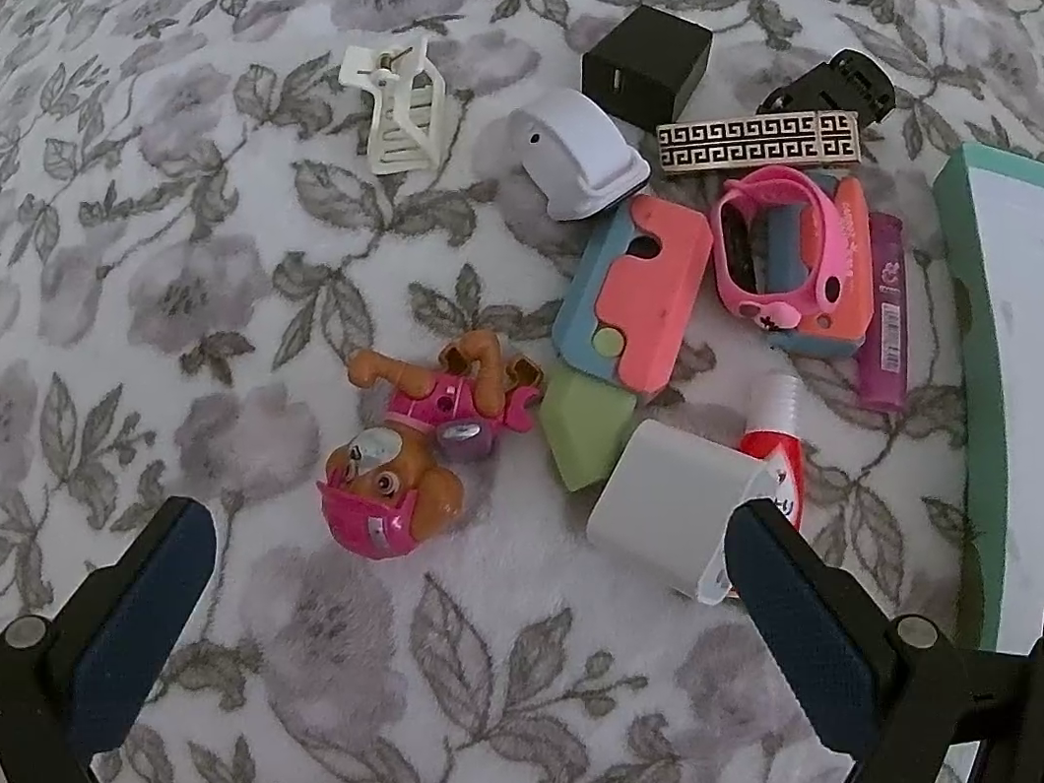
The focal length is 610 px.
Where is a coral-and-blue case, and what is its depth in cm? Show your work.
Location: (626, 293)
Edges: (576, 269), (691, 312)
Span in the image = √((691 - 576)² + (312 - 269)²) = 123 px
True span ≈ 4.2 cm
Depth = focal length × true span / span in the image = 610 × 4.2 / 123 = 20.8 cm
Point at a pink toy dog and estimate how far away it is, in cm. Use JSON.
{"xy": [405, 451], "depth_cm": 17.4}
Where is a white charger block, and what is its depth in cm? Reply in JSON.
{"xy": [671, 505], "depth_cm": 15.3}
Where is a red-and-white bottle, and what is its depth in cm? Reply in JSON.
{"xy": [776, 441], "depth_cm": 16.7}
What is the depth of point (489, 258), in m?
0.23
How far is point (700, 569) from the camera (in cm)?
13.9
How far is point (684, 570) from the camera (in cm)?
14.2
